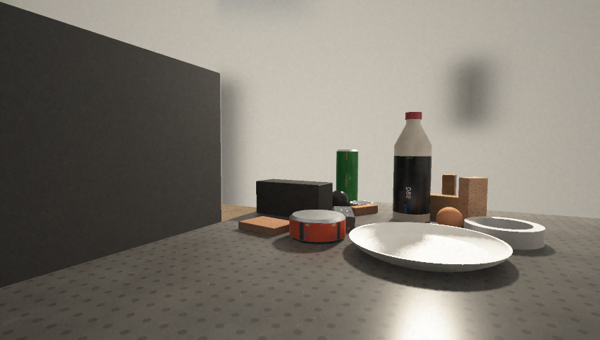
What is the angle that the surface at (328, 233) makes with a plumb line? roughly 0 deg
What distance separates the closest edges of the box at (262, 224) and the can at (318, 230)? roughly 1.1 cm
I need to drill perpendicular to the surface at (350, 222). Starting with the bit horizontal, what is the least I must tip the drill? roughly 0 deg
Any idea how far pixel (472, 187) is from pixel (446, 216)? roughly 8.4 cm
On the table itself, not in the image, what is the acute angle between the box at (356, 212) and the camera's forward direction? roughly 58 deg
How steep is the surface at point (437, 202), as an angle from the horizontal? roughly 90 deg
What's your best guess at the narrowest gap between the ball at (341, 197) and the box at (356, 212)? roughly 3.7 cm
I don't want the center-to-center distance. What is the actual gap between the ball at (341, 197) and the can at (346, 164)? roughly 2.2 cm
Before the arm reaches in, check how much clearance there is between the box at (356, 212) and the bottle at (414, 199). roughly 4.4 cm
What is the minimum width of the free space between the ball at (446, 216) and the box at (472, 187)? roughly 2.9 cm
